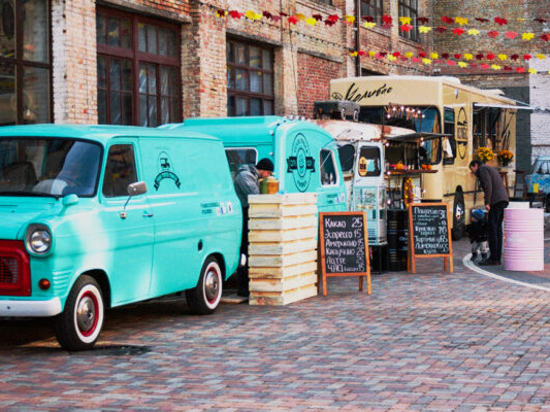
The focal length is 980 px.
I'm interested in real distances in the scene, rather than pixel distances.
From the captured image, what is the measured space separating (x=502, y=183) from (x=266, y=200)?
18.3 ft

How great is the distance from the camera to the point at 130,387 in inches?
271

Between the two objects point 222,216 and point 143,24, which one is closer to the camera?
point 222,216

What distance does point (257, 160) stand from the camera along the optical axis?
12.4m

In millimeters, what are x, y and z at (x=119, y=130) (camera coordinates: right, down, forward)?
(-1456, -709, 9241)

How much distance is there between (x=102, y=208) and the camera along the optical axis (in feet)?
28.2

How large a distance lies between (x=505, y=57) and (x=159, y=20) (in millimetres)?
11996

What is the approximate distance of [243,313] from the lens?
10.6 metres

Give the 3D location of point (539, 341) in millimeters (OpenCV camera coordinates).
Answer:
(2289, 1176, 8461)

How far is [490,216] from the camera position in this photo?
15.4 meters

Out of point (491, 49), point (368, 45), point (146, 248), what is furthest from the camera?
point (491, 49)

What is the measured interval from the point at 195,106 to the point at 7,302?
39.3ft

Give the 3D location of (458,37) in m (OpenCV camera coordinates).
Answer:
(6.76, -6.21, 36.01)

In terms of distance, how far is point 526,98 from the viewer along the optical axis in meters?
35.8

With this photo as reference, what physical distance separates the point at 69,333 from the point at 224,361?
135cm

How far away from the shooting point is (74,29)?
16132 millimetres

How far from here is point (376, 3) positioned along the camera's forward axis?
2944 centimetres

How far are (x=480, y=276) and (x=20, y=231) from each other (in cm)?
775

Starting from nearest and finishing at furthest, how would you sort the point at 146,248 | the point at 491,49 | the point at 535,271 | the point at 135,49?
1. the point at 146,248
2. the point at 535,271
3. the point at 135,49
4. the point at 491,49

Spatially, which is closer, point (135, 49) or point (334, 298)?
point (334, 298)

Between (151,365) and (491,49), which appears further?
(491,49)

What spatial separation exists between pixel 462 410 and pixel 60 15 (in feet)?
38.6

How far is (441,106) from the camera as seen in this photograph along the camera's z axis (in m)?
19.8
